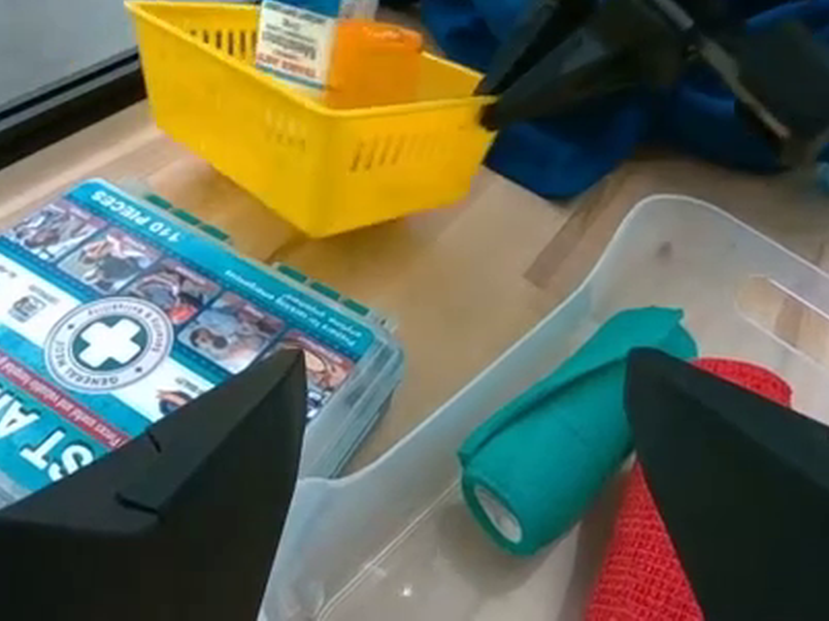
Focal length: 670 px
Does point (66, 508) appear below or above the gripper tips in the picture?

below

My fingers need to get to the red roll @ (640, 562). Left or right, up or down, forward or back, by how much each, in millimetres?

56 mm right / 93 mm down / 54 mm forward

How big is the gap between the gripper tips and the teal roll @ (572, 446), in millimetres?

108 mm

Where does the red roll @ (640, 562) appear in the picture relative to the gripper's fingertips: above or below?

below

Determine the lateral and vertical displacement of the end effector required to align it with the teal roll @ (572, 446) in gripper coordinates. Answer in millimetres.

39 mm right / 68 mm down

